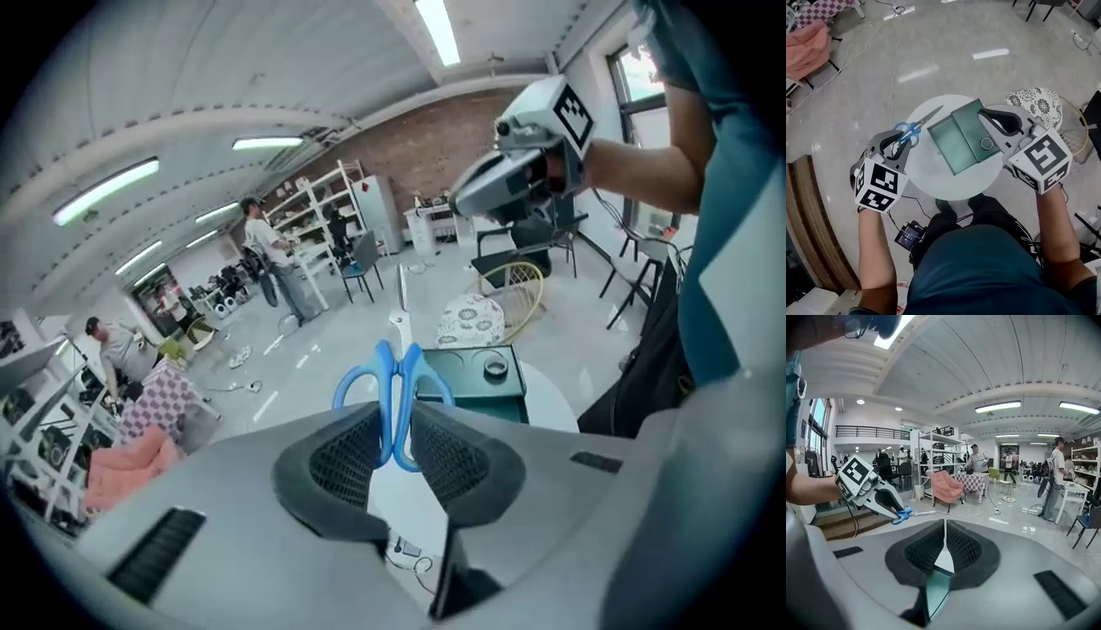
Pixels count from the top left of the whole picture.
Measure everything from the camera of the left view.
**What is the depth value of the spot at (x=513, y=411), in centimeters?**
36.3cm.

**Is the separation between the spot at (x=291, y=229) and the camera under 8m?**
Yes

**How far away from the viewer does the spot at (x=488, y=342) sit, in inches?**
Roughly 32.6in from the viewpoint.

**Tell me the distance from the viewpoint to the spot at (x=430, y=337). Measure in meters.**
1.695m or so.

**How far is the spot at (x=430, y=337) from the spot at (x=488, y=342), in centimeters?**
Around 87.5cm.

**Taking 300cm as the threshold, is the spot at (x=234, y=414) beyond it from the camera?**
No

